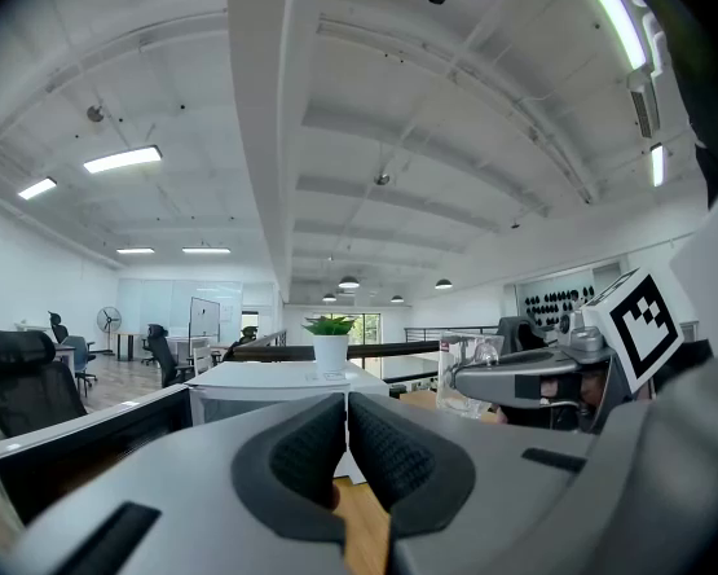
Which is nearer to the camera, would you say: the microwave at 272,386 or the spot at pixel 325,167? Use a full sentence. Of the microwave at 272,386 and the spot at pixel 325,167, the camera is closer to the microwave at 272,386.
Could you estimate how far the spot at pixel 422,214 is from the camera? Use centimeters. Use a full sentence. Along the camera's viewing axis, the spot at pixel 422,214 is 466.3cm out.
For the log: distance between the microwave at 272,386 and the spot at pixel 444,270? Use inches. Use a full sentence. Between the microwave at 272,386 and the spot at pixel 444,270, the distance is 286.4in.
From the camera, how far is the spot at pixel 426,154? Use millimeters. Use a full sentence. Along the camera's viewing axis, the spot at pixel 426,154 is 2687mm out.
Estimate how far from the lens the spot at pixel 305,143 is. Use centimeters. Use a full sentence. The spot at pixel 305,143 sits 261.7cm from the camera.
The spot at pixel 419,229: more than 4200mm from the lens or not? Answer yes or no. Yes.
